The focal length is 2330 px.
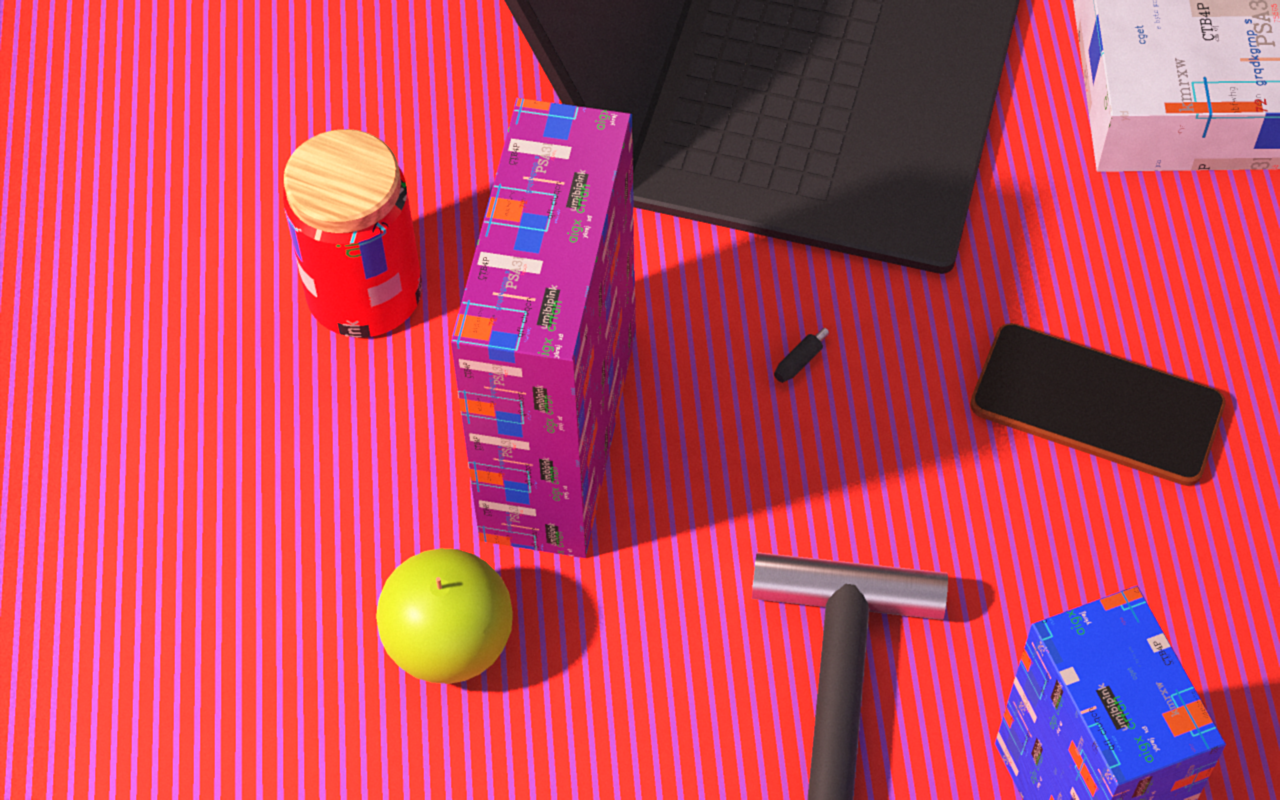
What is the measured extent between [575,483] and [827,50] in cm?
41.1

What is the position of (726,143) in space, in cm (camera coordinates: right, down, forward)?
(5.6, -16.6, 150.8)

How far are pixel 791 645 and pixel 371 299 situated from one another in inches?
12.90

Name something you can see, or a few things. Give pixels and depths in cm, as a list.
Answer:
- phone [1098,404]: 140.9 cm

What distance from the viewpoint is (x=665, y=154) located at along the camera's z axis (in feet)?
4.933

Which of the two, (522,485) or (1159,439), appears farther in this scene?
(1159,439)

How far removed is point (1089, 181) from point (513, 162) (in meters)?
0.442

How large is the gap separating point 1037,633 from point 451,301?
467 mm

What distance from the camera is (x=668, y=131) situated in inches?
59.57

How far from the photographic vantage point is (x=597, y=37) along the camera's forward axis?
144.5cm

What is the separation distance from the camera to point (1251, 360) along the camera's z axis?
1434mm

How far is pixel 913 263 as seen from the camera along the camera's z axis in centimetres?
146.5

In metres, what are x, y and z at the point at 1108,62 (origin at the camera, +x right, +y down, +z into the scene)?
(0.297, -0.214, 1.481)

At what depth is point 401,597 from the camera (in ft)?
4.208

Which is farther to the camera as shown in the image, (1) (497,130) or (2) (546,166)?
(1) (497,130)

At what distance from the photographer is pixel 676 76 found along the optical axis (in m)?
1.538

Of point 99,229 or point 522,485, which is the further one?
point 99,229

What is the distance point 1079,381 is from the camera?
1.417 metres
